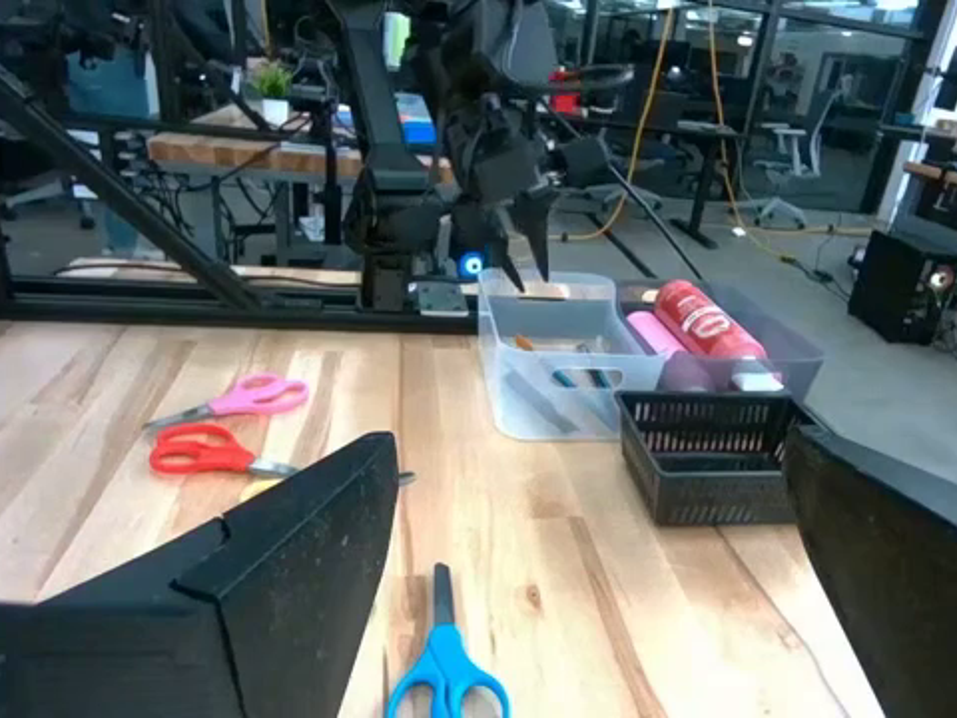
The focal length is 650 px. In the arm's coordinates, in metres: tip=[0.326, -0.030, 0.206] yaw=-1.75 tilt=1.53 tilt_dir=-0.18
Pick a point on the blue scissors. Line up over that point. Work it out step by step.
Blue scissors: pixel (443, 669)
Going straight down, the gripper lands: below the image
Error right in the image ≈ -0.044 m
Error up in the image ≈ 0.137 m
Image right, in the arm's axes = (cos(yaw), sin(yaw)) = (cos(-1.75), sin(-1.75)) = (-0.178, -0.984)
Image up, in the arm's axes = (-sin(yaw), cos(yaw)) = (0.984, -0.178)
Move = error right · image right + error up · image up = -0.044 · (-0.178, -0.984) + 0.137 · (0.984, -0.178) = (0.143, 0.019) m
Target = tip + move = (0.326, -0.030) + (0.143, 0.019) = (0.469, -0.011) m
Length of the move = √(0.143² + 0.019²) = 0.144 m
Already lined up (within 0.02 m)? 0.144 ≥ 0.02, so no
